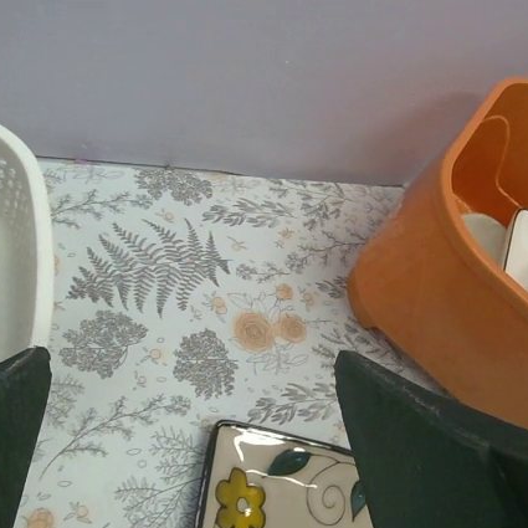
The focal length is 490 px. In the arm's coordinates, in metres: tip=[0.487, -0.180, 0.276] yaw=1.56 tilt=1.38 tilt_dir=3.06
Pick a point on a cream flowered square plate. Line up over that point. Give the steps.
Cream flowered square plate: pixel (285, 524)
Spot straight below the gripper: (86, 477)
Error right in the picture ≈ 0.155 m
Error up in the picture ≈ -0.029 m
Picture right, in the arm's axes = (cos(yaw), sin(yaw)) = (cos(1.56), sin(1.56)) = (0.011, 1.000)
Picture up, in the arm's axes = (-sin(yaw), cos(yaw)) = (-1.000, 0.011)
Move = error right · picture right + error up · picture up = 0.155 · (0.011, 1.000) + (-0.029) · (-1.000, 0.011) = (0.031, 0.155) m
New position = tip + move = (0.487, -0.180) + (0.031, 0.155) = (0.518, -0.025) m
Length of the move = √(0.031² + 0.155²) = 0.158 m
Lined up before moving (within 0.02 m)? 0.158 ≥ 0.02, so no
